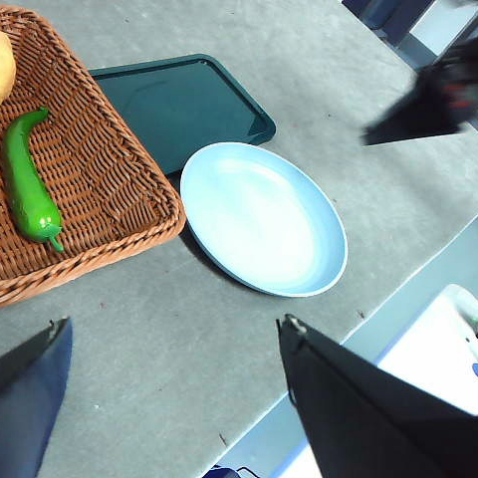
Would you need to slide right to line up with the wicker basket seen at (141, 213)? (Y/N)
N
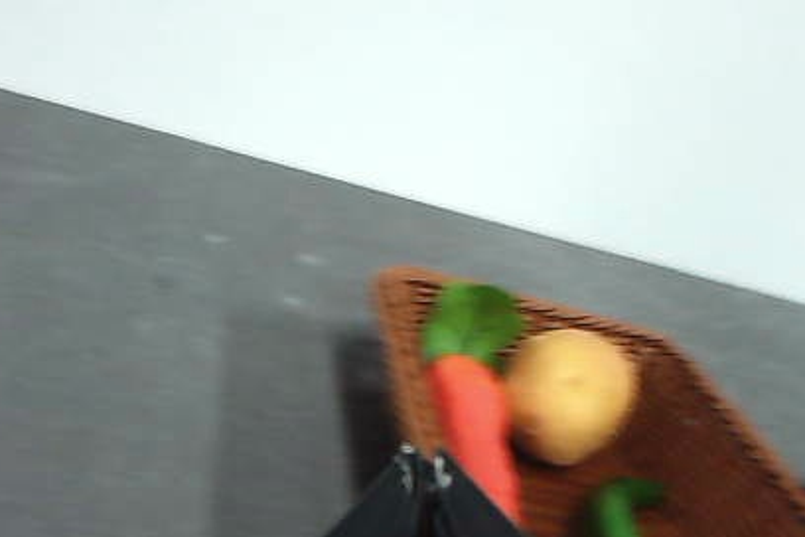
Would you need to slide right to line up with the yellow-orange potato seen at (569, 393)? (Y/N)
Y
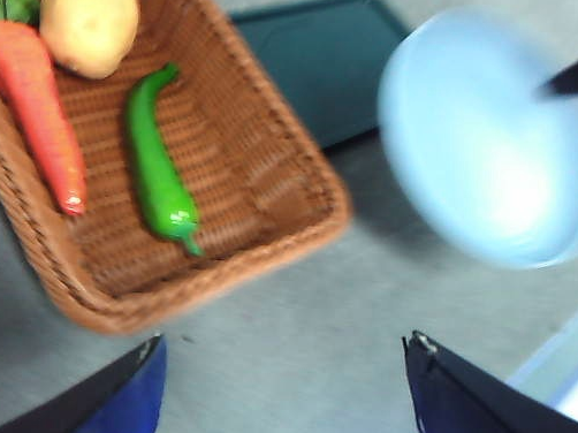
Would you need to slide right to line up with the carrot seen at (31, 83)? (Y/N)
N
